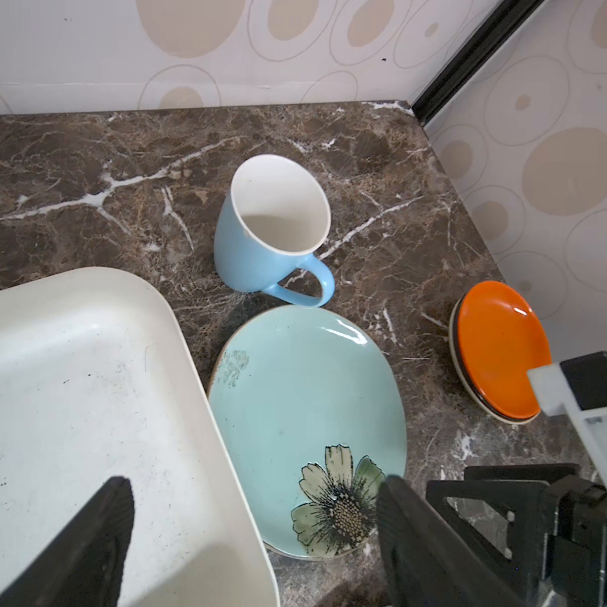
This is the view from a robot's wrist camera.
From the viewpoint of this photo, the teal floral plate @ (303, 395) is 32.0cm away.
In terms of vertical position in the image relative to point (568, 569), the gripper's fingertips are further up.
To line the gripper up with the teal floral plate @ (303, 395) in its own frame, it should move 5.0cm to the right and 12.9cm down.
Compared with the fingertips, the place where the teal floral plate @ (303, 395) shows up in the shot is higher.
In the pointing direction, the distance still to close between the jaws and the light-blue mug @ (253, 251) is 17.9cm.
